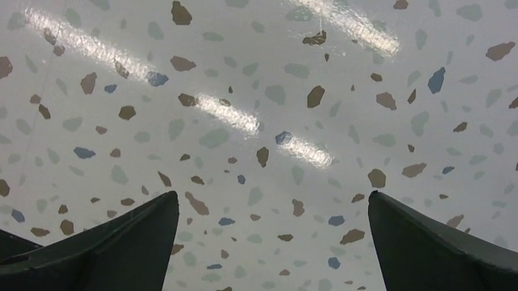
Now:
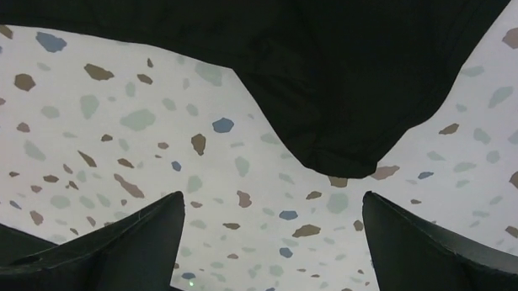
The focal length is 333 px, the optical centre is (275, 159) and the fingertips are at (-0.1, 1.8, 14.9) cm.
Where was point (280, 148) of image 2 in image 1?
[330, 154]
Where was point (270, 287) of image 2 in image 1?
out of view
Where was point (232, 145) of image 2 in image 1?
[290, 155]
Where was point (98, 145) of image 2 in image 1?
[176, 165]
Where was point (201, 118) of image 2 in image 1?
[267, 132]
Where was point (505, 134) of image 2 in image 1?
[504, 128]
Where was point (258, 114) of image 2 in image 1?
[312, 126]
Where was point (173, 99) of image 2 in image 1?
[245, 118]
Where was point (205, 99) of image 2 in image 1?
[271, 116]
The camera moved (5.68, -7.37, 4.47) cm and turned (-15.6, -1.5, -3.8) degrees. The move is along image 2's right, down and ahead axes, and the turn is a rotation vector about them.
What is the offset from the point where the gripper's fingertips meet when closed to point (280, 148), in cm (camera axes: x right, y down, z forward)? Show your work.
In image 1: (330, 154)
Lens distortion: small
Corrected for the turn = (330, 154) rotated by (15.6, 1.5, 3.8) degrees = (345, 65)
Disparity in y = 65 - 148 = -83 px
Pixels from centre = 65 - 159 = -94 px
Depth = (focal length * move down - pixels from centre * move ahead) / disparity = (333 * (-7.37) - (-94) * 4.47) / (-83) = (-2454.21 - (-420.18)) / (-83) = -2034.03 / (-83) = 24.5 cm
Right of the camera = (x - centre x) * depth / focal length = (280 - 275) * 24.5 / 333 = 0.4 cm
Down from the camera = (y - centre y) * depth / focal length = (148 - 159) * 24.5 / 333 = -0.8 cm
Offset = (right, down, depth) - fingertips = (0.4, -0.8, 24.5) - (-0.1, 1.8, 14.9) = (0.5, -2.6, 9.6) cm
Between the fingers? no
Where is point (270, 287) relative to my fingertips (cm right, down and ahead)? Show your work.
In image 1: out of view, so can't triangulate
Depth by eye: about 35.4 cm
Right of the camera = (x - centre x) * depth / focal length = (270 - 275) * 35.4 / 333 = -0.5 cm
Down from the camera = (y - centre y) * depth / focal length = (287 - 159) * 35.4 / 333 = 13.6 cm
Offset = (right, down, depth) - fingertips = (-0.5, 13.6, 35.4) - (-0.1, 1.8, 14.9) = (-0.4, 11.8, 20.5) cm
Between the fingers? no
